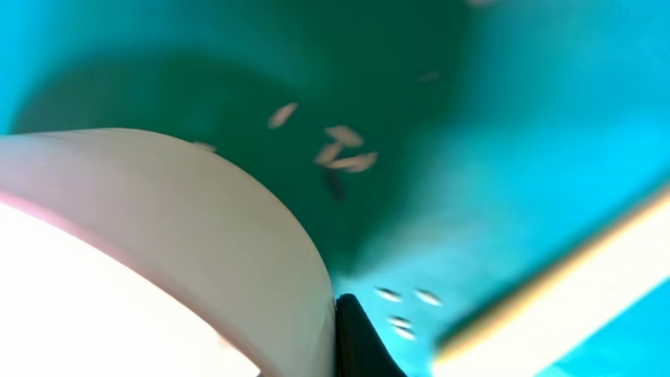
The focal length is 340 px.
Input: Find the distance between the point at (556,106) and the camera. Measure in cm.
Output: 7.0 cm
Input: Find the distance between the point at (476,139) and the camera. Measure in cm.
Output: 7.7 cm
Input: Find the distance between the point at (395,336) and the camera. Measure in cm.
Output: 11.5 cm
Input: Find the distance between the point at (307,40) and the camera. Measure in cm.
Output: 7.3 cm
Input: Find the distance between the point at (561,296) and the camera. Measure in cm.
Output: 9.5 cm
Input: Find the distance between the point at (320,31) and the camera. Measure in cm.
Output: 7.2 cm
